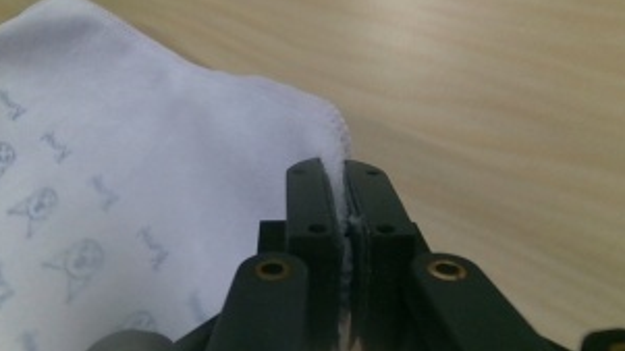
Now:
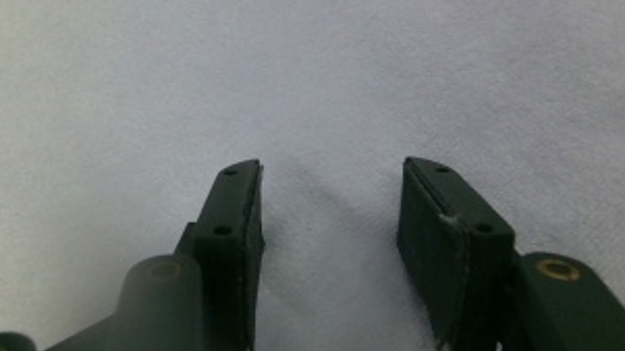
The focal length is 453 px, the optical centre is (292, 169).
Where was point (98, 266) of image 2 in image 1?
out of view
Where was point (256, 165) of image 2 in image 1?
on the gripper
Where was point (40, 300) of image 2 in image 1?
out of view
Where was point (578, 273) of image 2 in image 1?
on the gripper
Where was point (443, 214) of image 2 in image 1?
on the gripper
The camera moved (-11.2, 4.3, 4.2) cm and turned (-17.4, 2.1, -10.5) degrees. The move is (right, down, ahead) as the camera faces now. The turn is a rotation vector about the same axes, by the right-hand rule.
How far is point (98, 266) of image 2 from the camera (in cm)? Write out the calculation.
Match in image 1: out of view, so can't triangulate
Estimated depth ≈ 13.5 cm
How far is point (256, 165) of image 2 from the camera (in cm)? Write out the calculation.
Match in image 1: it moves with the camera, so can't triangulate
Estimated depth ≈ 10.1 cm
